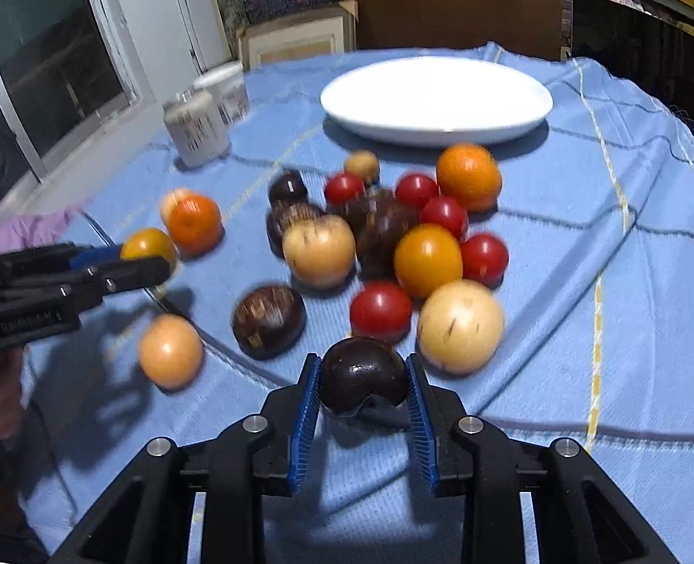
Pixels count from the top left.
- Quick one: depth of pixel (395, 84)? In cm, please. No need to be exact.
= 38
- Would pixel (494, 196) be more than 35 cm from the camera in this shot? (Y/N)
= N.
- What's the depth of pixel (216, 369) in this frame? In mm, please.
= 176
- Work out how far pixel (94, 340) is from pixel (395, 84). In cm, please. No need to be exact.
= 45
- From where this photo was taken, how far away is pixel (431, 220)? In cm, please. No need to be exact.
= 19
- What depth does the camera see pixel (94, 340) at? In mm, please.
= 211
